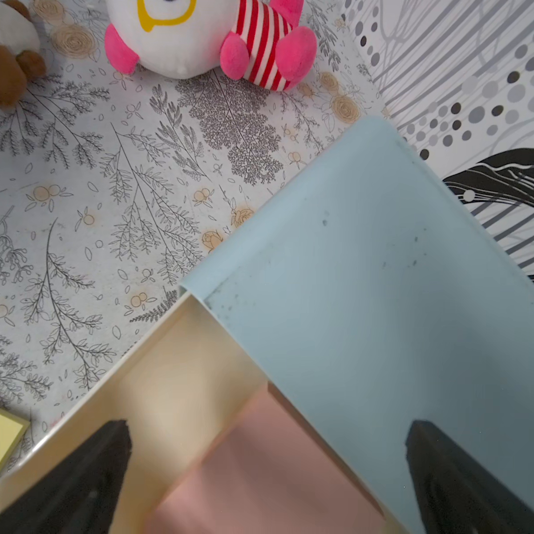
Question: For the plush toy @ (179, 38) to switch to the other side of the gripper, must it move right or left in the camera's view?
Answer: right

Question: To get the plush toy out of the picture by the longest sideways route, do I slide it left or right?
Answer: right

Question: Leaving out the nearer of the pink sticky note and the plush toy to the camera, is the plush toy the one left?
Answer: yes

